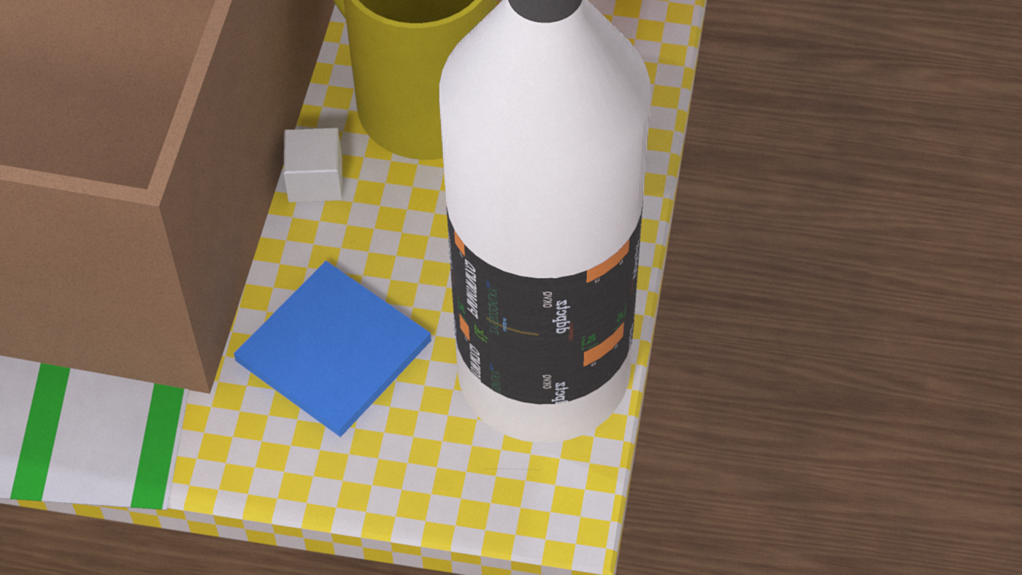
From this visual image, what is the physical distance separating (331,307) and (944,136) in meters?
1.049

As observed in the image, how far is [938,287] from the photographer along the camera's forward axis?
6.280 ft

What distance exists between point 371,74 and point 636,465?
78.9 centimetres

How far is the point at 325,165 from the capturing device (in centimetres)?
111.5

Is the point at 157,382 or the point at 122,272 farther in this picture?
the point at 157,382

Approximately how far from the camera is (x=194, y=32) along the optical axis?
1195 mm

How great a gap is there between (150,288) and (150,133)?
185 mm

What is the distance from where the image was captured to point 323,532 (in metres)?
1.038

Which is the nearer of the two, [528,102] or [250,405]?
[528,102]

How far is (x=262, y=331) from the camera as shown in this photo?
1086mm

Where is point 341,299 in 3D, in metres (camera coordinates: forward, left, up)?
(1.096, 0.087, -0.006)

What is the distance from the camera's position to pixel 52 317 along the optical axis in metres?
1.042

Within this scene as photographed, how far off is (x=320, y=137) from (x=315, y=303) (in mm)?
92

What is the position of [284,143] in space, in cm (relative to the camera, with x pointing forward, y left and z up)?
(112.4, 12.0, 7.6)

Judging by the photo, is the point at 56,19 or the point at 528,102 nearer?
the point at 528,102

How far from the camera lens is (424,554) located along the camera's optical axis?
40.97 inches

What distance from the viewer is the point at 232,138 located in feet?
3.397
